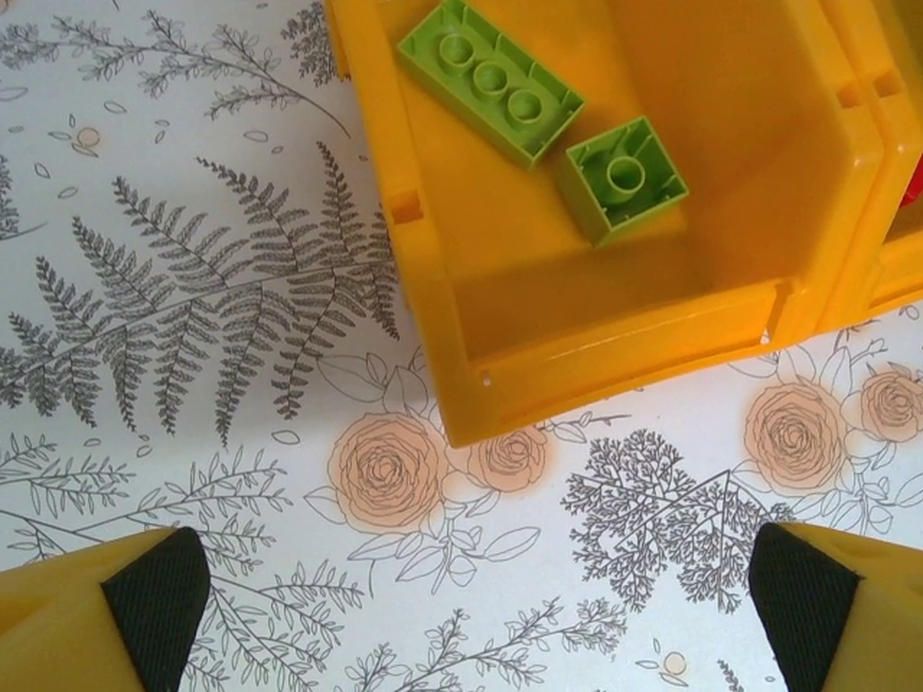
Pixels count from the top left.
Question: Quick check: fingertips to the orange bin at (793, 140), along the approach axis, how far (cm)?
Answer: 9.0 cm

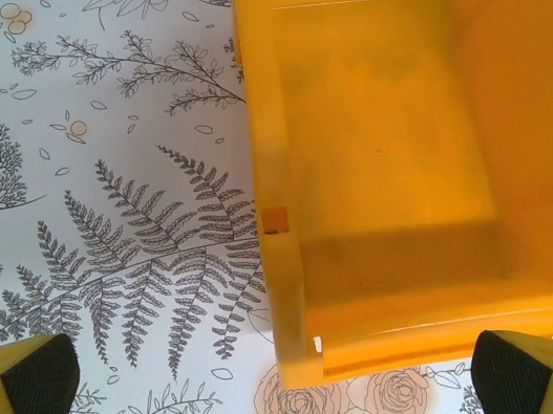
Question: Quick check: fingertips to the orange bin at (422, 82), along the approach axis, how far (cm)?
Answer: 13.3 cm

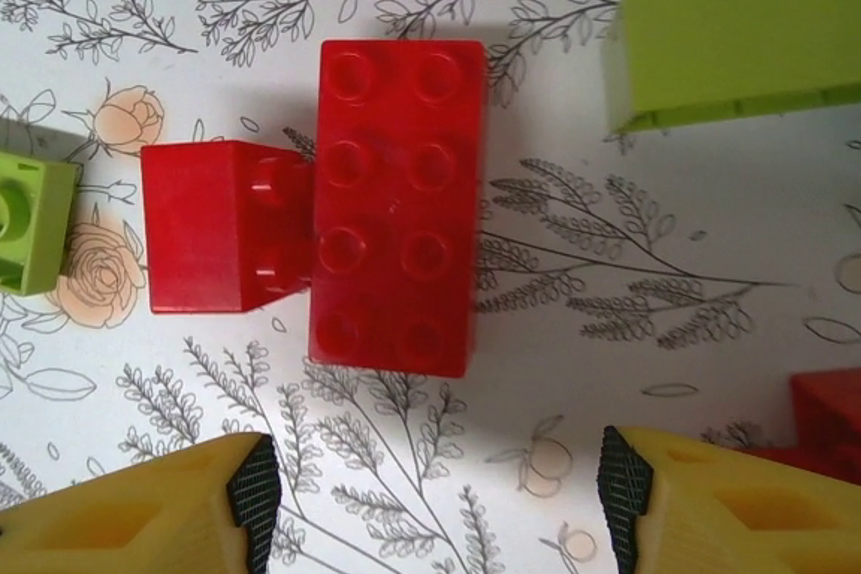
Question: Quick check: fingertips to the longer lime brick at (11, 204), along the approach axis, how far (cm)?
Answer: 5.7 cm

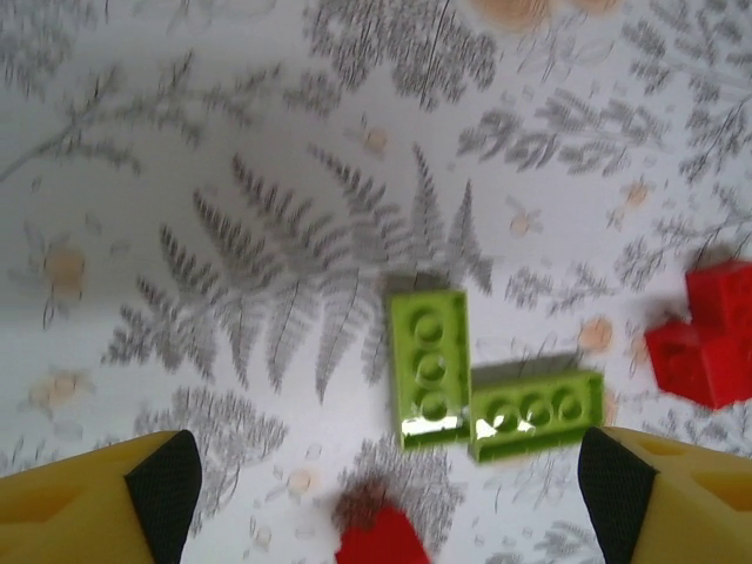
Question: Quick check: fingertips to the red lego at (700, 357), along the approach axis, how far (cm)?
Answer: 9.4 cm

